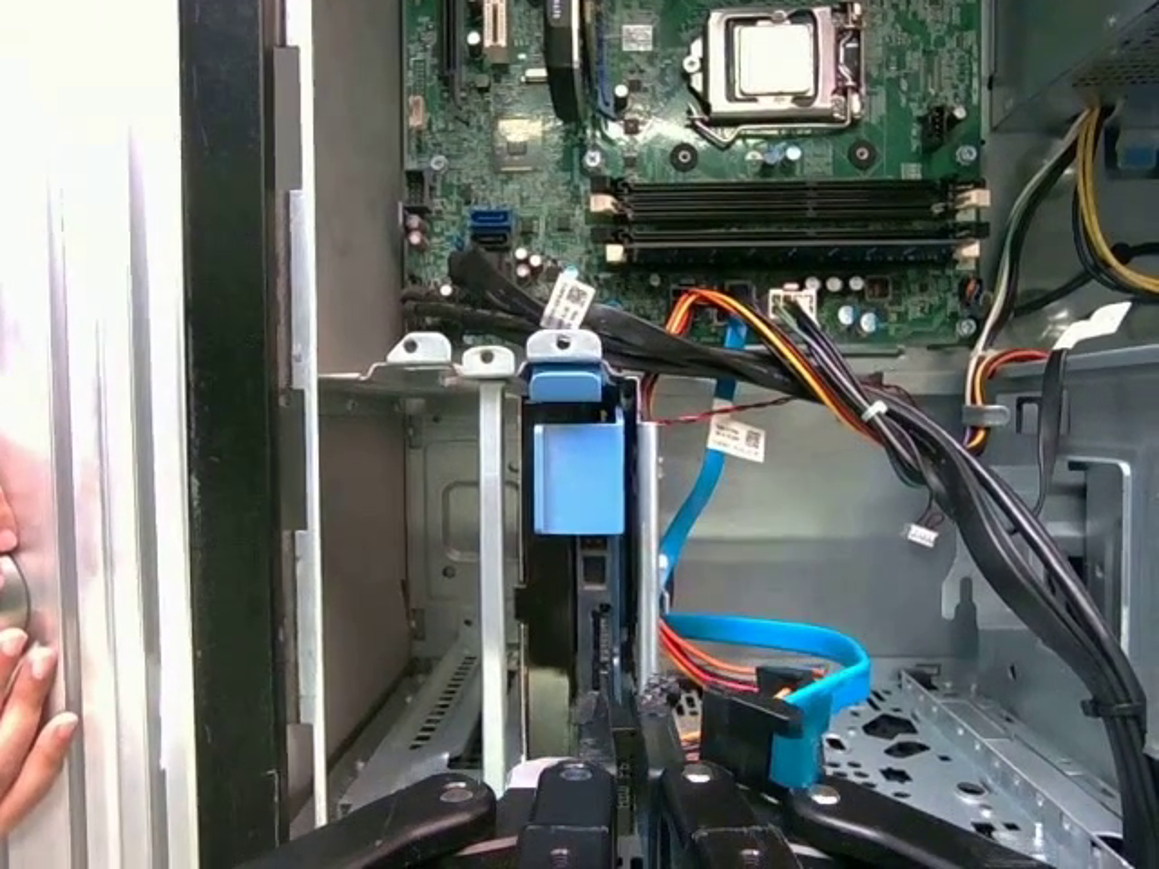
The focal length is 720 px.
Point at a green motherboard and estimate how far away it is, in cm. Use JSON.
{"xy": [489, 140], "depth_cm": 30.5}
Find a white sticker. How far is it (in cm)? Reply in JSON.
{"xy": [734, 439], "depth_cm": 26.7}
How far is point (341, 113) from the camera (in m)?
0.24
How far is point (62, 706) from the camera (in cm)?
33.8
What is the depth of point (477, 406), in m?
0.32
